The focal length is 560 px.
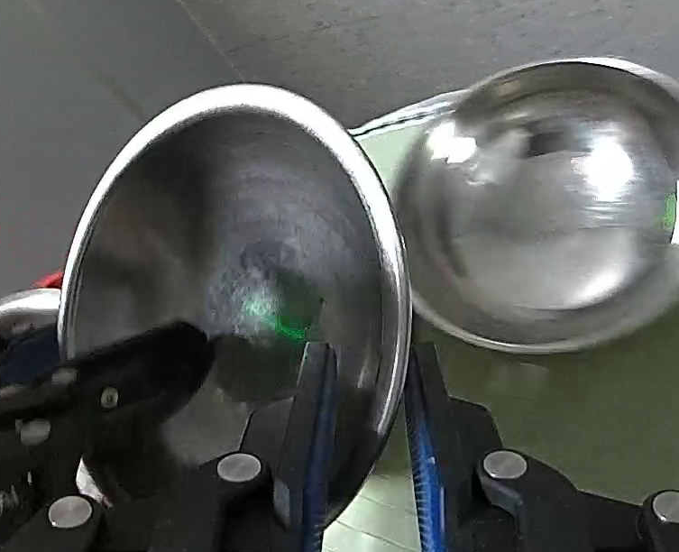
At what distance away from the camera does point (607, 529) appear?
0.071 m

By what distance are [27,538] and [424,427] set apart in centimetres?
7.0

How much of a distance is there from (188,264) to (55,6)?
1112 mm

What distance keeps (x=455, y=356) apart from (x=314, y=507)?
0.180 meters

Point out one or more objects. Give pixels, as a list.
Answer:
- shiny bowl [557,210]

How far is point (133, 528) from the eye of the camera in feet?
0.249

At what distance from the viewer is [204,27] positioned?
50.82 inches

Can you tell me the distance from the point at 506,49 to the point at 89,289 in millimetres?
1086

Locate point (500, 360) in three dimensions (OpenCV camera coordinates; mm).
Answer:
(72, 39, 241)

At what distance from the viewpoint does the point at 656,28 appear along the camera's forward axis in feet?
2.781

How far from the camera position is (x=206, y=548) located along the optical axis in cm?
6.7

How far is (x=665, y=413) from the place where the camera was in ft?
0.624

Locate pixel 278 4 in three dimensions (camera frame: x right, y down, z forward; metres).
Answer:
(-0.146, -0.614, 1.155)

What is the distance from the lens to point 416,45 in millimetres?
1132

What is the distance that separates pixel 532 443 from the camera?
0.211m

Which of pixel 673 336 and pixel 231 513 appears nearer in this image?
pixel 231 513

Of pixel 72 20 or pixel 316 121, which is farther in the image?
pixel 72 20
